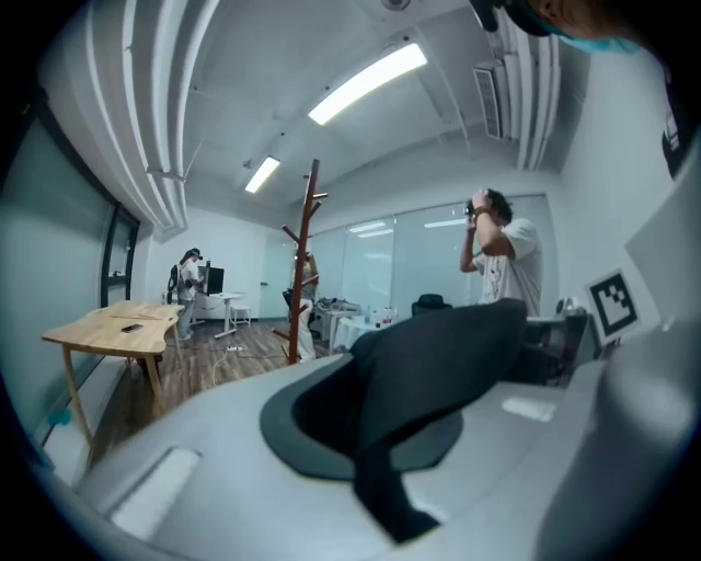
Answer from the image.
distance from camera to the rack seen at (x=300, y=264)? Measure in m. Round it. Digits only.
0.7
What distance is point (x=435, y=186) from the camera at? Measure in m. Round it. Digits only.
2.3
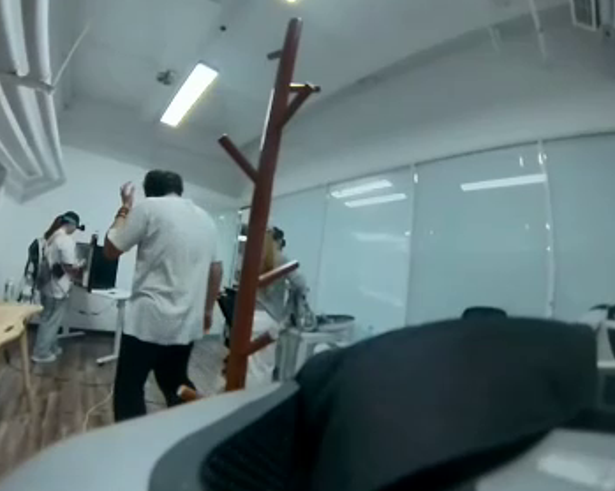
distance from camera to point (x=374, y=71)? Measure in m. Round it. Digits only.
2.6
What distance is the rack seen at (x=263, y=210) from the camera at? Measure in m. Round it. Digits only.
0.4
